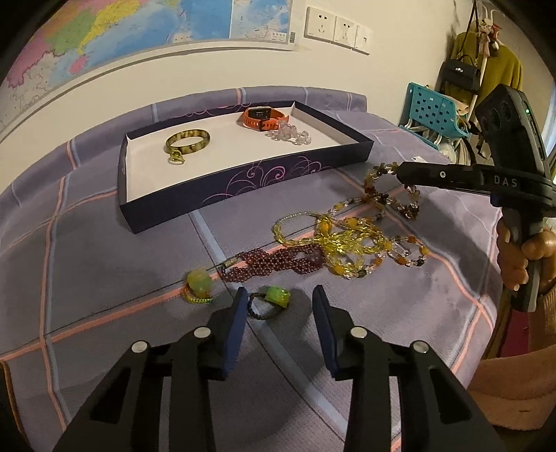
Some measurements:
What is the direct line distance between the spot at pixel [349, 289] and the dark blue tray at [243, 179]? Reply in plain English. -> ~12.5 cm
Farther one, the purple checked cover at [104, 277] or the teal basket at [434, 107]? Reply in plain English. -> The teal basket, it's more distant.
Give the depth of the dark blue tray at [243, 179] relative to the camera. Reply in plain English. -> Somewhere near 18.0 cm.
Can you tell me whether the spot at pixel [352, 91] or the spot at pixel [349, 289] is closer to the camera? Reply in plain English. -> The spot at pixel [349, 289] is nearer.
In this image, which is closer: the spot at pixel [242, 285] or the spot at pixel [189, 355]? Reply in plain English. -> The spot at pixel [189, 355], I think.
